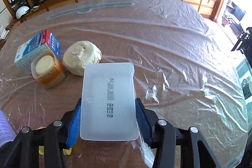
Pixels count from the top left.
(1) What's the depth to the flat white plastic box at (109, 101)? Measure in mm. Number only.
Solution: 105
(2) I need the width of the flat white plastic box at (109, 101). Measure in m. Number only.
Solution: 0.053
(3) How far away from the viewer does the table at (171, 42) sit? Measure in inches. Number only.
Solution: 6.9
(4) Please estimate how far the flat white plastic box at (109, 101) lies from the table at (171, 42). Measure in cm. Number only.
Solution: 15.4
